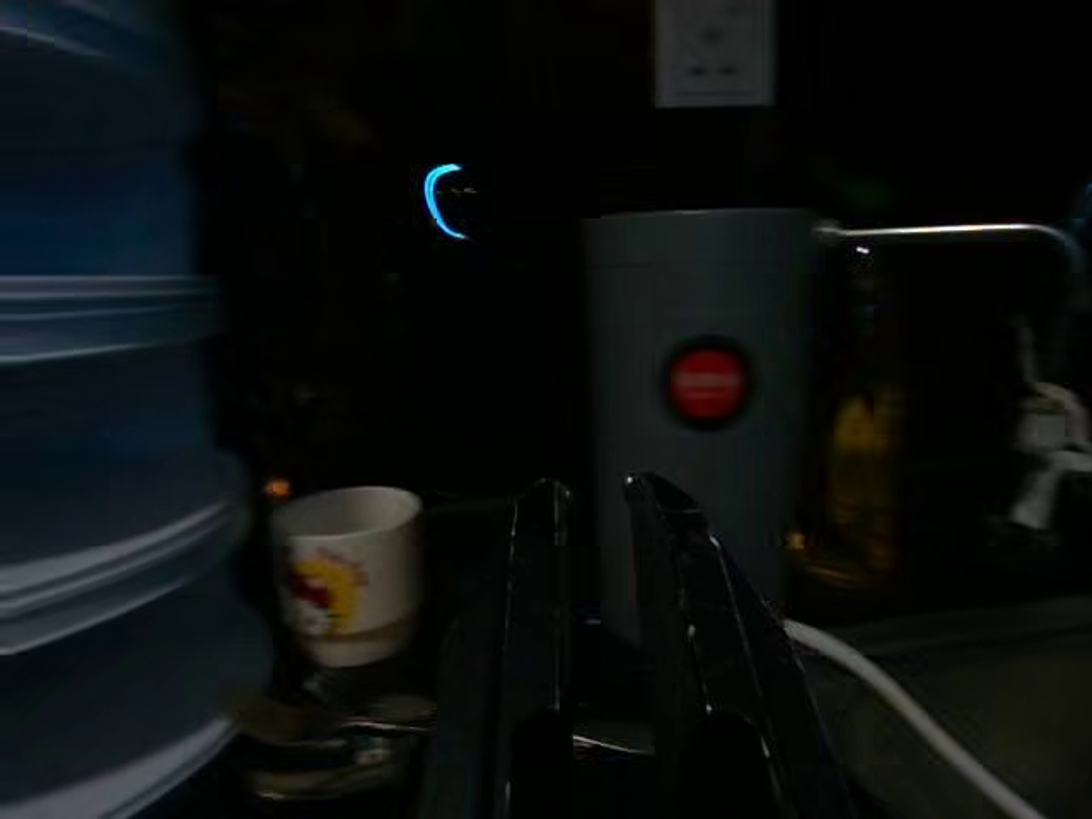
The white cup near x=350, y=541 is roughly 0.074 meters across.
